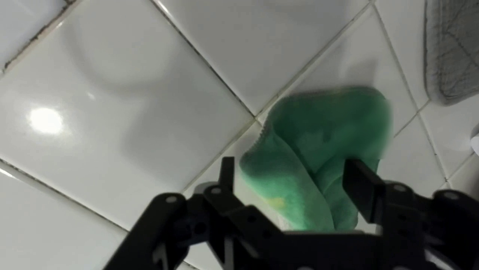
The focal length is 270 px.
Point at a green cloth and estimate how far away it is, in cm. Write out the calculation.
Location: (326, 126)
Edge pixels: (288, 220), (336, 88)
Size in the image = √((336 - 288)² + (220 - 88)²) = 140 px
Real size ≈ 9.9 cm
Distance from the camera = focal length · real size / size in the image = 270 · 9.9 / 140 = 19.1 cm
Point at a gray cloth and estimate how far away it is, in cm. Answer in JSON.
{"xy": [451, 53], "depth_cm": 21.8}
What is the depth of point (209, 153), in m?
0.18
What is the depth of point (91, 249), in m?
0.17
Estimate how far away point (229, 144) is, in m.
0.18
